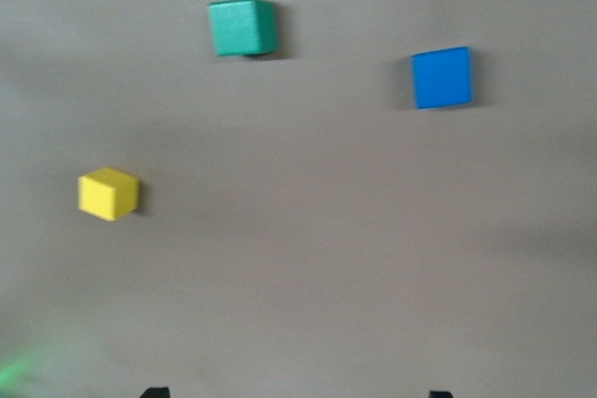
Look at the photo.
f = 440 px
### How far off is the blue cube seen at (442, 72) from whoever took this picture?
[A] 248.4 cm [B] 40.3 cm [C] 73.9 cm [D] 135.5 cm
B

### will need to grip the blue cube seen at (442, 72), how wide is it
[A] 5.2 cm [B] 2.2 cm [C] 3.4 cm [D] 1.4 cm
A

